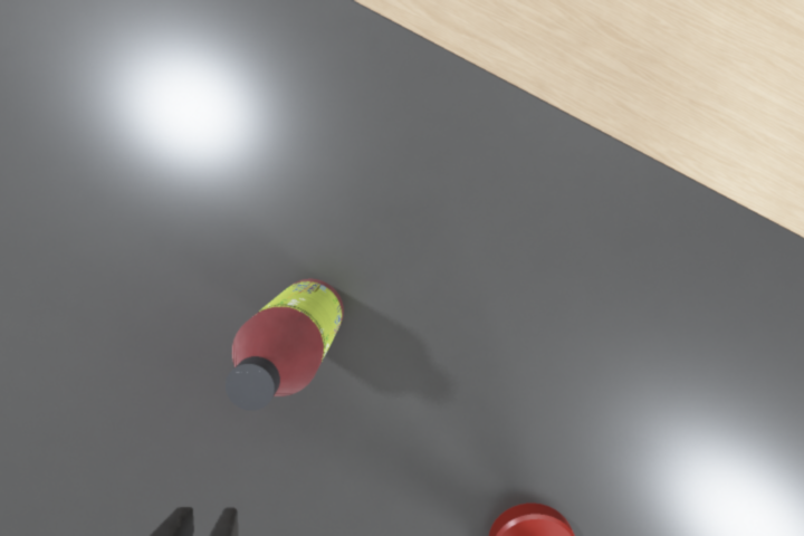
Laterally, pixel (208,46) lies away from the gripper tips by 11.5 centimetres left.
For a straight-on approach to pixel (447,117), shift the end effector 10.2 centimetres right and 16.0 centimetres up.
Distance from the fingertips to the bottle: 17.9 centimetres.
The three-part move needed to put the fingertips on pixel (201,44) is 12.1 centimetres left, 22.5 centimetres up and 32.8 centimetres forward.
